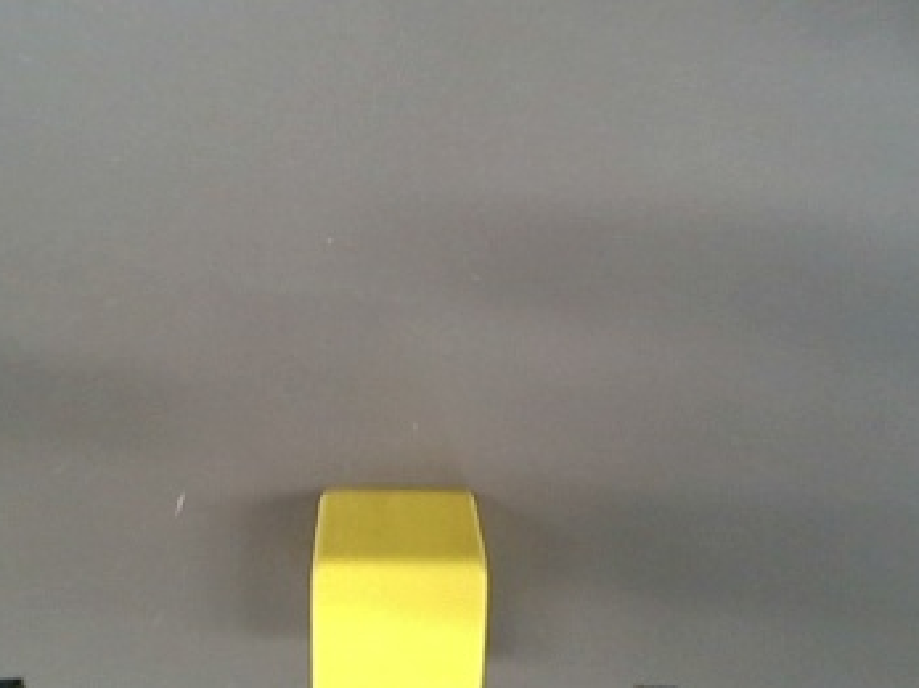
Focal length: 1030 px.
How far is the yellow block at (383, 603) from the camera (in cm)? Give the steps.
Actual size ≈ 4.8 cm
Edge pixels: (313, 603), (485, 603)
Size in the image = 485 - 313 = 172 px
Distance from the camera = focal length · actual size / size in the image = 1030 · 4.8 / 172 = 28.7 cm
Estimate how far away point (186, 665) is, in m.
0.352
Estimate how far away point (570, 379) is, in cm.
32.2
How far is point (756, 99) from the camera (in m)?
0.297
